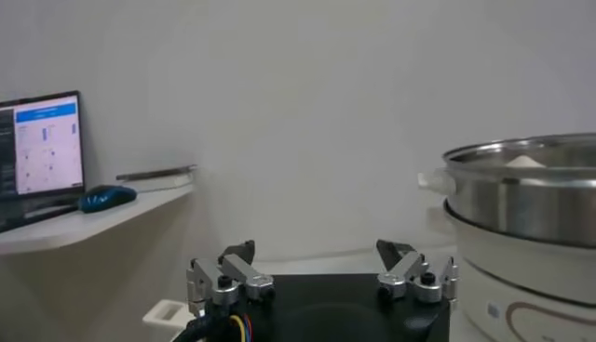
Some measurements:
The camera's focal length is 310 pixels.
Q1. At what distance from the camera does point [74, 80] appear (centimetres)? Just the number.
A1. 72.9

Q2. how far away is the steamer at [531, 187] from the camera in this shot
Measure in centimetres. Just the number.
A2. 29.2

Q3. Which is nearest the camera out of point [383, 112] and point [482, 213]?
A3. point [482, 213]

Q4. How far does the camera sit from point [511, 38] (centimetres)? Just the number.
A4. 60.6

Q5. Compute the depth of point [364, 162] in camera coordinates. Measure in centimetres. Just the number.
A5. 68.0

Q6. How far is point [305, 138] from me, looking through this camera (centimetres)? Just the number.
A6. 68.6

